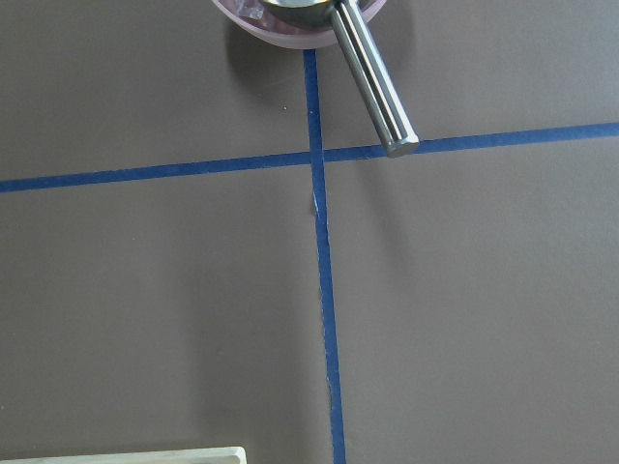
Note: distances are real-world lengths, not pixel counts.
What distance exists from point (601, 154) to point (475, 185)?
0.311 ft

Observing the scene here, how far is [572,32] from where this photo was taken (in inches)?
13.28

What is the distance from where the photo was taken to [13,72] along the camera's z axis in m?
0.382

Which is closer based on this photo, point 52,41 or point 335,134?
point 335,134

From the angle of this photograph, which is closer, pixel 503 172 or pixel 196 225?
pixel 503 172

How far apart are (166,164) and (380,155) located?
0.571 feet

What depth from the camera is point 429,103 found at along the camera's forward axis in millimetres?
347

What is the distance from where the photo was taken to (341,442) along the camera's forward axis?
354 mm

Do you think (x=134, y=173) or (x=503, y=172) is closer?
(x=503, y=172)

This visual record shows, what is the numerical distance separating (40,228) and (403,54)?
33.3 centimetres

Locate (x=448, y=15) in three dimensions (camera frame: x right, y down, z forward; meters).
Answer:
(0.106, -0.166, 0.346)

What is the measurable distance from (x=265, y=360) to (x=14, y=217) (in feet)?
0.807

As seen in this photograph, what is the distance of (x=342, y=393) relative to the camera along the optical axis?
0.354 meters

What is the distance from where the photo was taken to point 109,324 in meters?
0.373

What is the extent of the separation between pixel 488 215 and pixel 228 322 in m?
0.222

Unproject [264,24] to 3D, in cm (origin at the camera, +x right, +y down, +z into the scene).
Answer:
(-3.1, -13.9, 30.1)

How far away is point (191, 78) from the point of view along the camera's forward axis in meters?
0.366

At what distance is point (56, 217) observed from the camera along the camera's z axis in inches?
14.86

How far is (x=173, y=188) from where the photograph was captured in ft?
1.205

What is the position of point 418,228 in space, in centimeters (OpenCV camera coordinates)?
(8.4, -0.2, 34.8)

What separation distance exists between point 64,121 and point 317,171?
219mm
